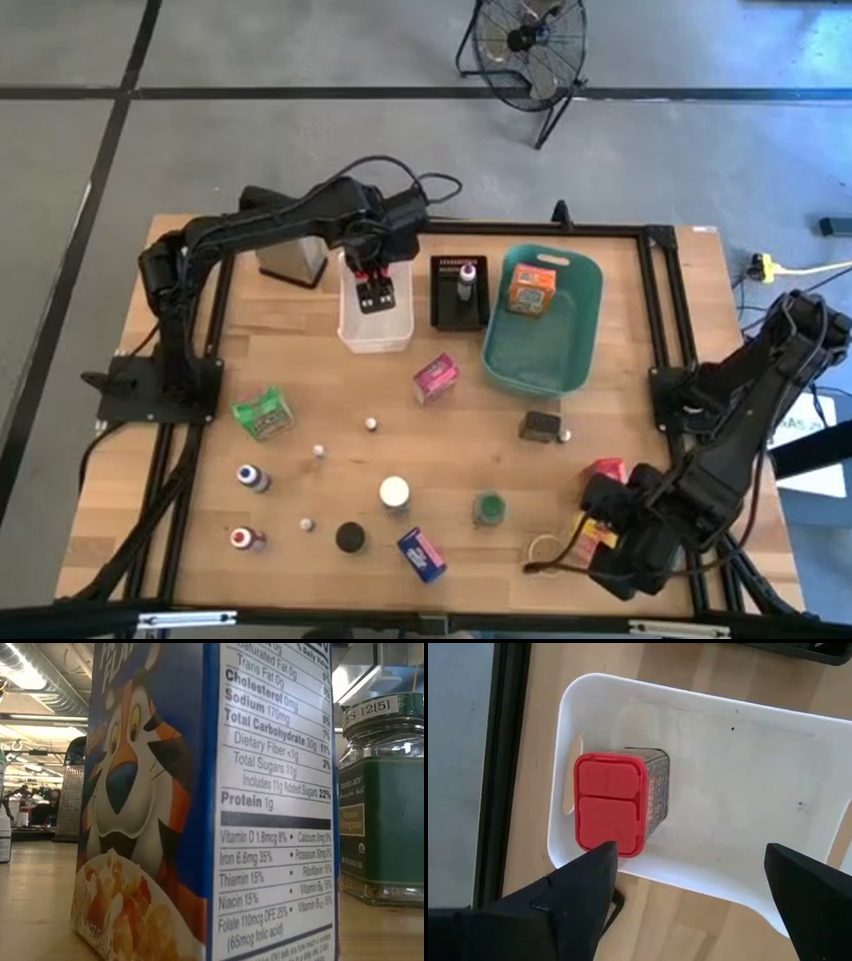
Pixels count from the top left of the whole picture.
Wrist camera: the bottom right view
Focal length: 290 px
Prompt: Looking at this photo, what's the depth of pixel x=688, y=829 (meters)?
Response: That's 0.259 meters.

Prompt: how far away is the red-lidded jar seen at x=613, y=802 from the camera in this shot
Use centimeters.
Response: Somewhere near 18.1 centimeters.

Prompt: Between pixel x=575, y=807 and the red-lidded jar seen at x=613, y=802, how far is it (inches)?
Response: 1.1 inches or so.

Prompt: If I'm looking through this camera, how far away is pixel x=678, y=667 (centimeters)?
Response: Close to 23.2 centimeters.

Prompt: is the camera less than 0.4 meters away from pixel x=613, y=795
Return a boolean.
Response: True

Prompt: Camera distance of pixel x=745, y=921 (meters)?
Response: The depth is 0.269 meters.

